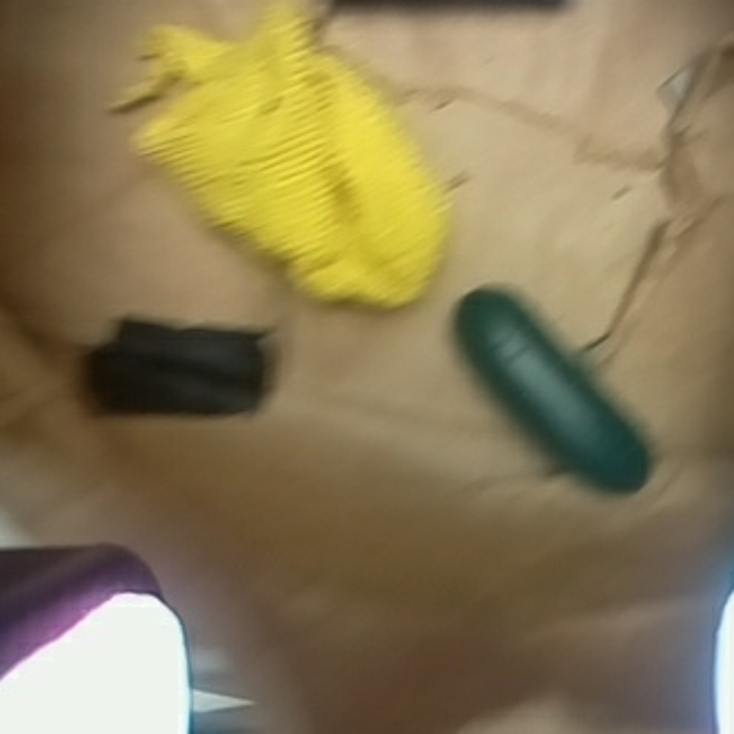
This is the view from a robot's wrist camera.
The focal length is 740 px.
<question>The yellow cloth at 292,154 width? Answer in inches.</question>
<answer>Around 1.9 inches</answer>
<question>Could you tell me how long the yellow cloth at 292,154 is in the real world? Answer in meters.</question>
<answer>Around 0.096 meters</answer>
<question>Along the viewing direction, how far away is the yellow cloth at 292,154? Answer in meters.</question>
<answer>Around 0.167 meters</answer>
